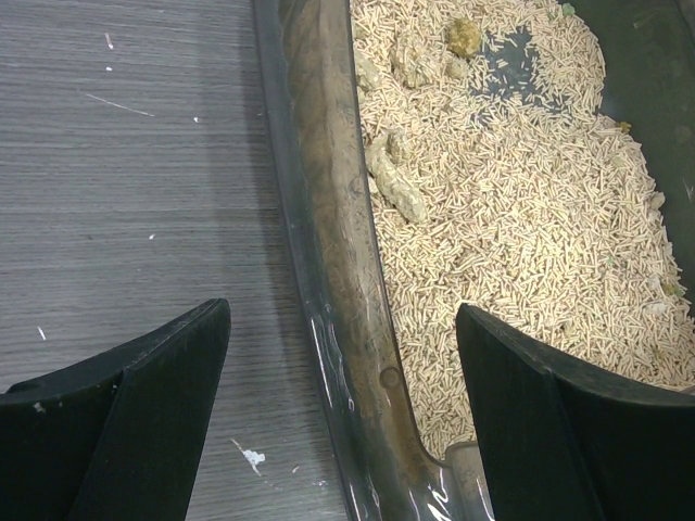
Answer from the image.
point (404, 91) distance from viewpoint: 26 cm
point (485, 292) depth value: 23 cm
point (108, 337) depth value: 21 cm
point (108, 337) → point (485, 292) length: 20 cm
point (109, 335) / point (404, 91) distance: 22 cm
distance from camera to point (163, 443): 10 cm
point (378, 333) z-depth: 15 cm
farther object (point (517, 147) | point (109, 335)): point (517, 147)
